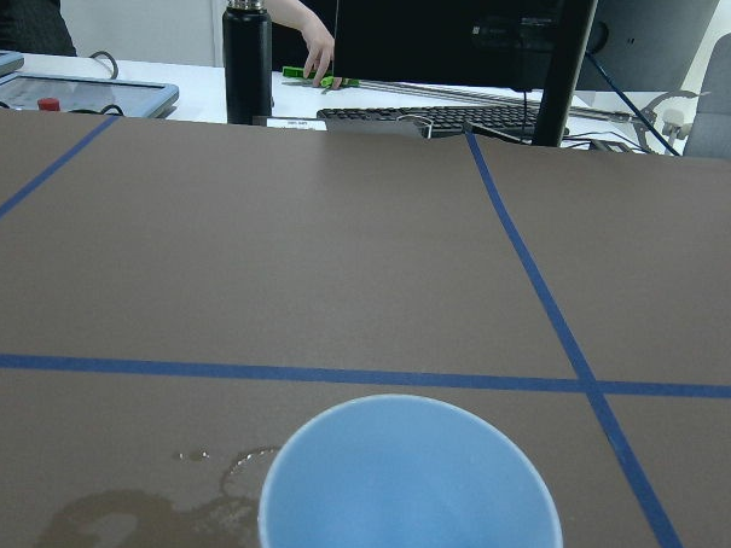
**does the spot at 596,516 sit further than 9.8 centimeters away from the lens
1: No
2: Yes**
2

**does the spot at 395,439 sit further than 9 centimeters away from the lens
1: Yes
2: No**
1

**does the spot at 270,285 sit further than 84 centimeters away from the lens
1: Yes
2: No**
2

